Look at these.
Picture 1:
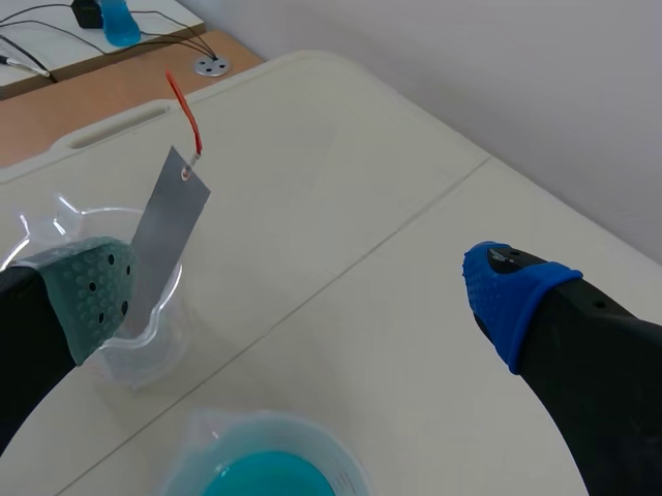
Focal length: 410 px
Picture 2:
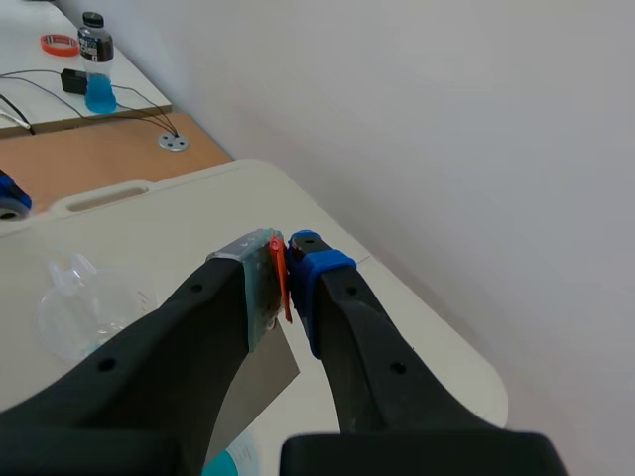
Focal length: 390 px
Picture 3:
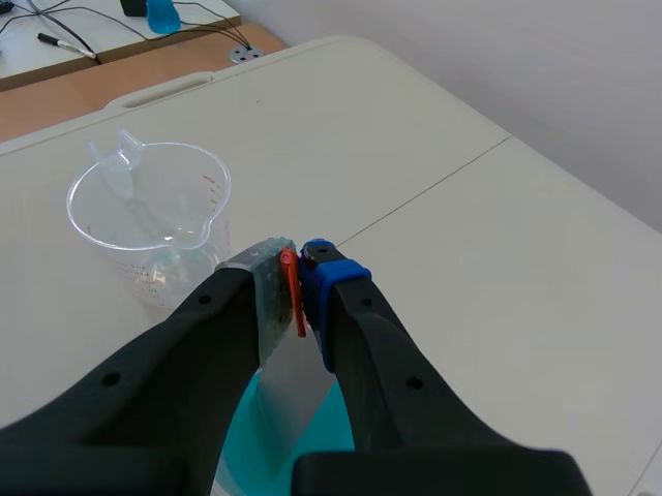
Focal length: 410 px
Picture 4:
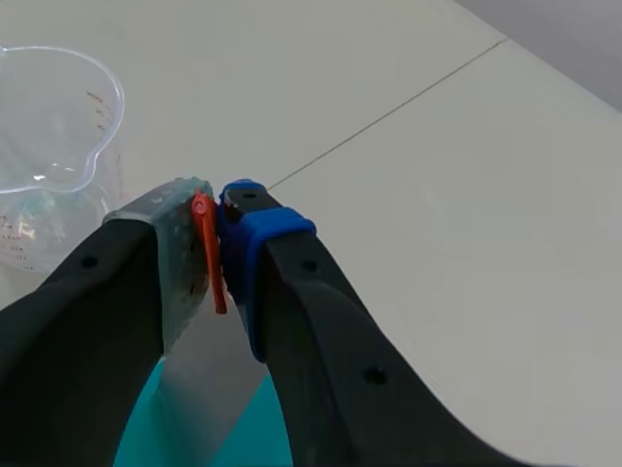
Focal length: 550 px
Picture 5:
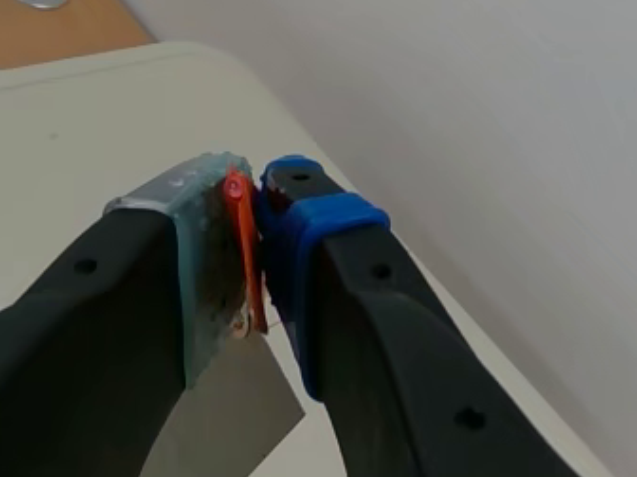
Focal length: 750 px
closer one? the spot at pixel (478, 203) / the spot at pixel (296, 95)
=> The spot at pixel (478, 203) is nearer the lens.
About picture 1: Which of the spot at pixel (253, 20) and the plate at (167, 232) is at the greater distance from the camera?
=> The spot at pixel (253, 20) is the more distant one.
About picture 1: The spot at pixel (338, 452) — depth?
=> Depth: 0.248 m.
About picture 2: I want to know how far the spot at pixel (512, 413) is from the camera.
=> 0.702 m or so.
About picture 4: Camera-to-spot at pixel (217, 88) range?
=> The spot at pixel (217, 88) sits about 0.374 m away.
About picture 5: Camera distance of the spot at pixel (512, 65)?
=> It's roughly 0.634 m from the lens.
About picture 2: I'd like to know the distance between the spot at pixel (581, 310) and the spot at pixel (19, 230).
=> Around 0.738 m.
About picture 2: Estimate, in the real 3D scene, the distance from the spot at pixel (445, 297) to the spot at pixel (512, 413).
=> Around 0.243 m.
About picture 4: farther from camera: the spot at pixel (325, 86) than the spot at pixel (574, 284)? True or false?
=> true
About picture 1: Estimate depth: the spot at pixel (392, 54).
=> Approximately 0.624 m.
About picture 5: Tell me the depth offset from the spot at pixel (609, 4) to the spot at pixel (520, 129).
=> By about 0.093 m.
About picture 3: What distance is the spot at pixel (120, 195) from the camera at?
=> It's about 0.272 m away.
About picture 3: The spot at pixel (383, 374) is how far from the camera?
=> It's about 0.067 m away.
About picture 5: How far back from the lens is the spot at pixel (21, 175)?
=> Roughly 0.497 m from the viewpoint.
